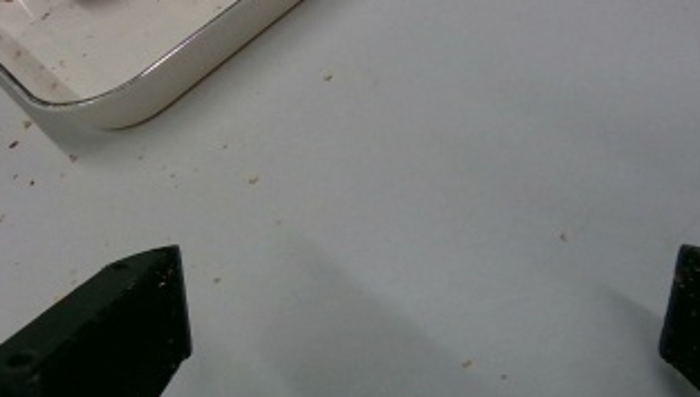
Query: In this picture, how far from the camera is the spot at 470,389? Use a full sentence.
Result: In camera coordinates, the spot at 470,389 has a depth of 3.9 in.
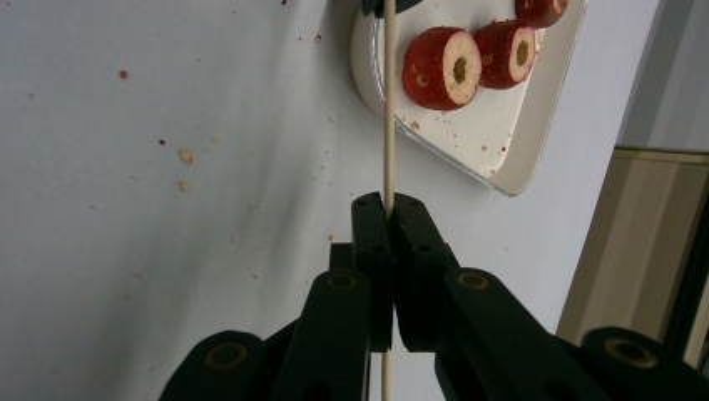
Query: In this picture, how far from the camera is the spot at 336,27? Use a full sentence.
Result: In camera coordinates, the spot at 336,27 has a depth of 4.7 in.
